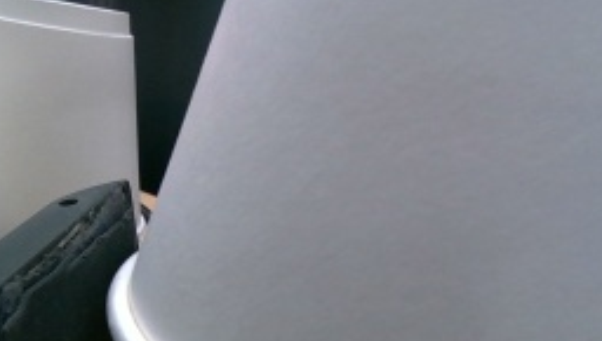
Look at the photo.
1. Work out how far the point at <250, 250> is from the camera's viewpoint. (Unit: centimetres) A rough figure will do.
roughly 6 centimetres
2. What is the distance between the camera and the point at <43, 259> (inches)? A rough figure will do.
roughly 3 inches
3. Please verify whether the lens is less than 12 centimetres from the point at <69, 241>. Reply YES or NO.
YES
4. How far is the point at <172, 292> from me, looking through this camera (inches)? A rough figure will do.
roughly 3 inches
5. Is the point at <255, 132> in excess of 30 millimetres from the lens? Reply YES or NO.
YES
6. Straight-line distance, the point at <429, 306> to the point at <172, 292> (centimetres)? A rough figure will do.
roughly 3 centimetres
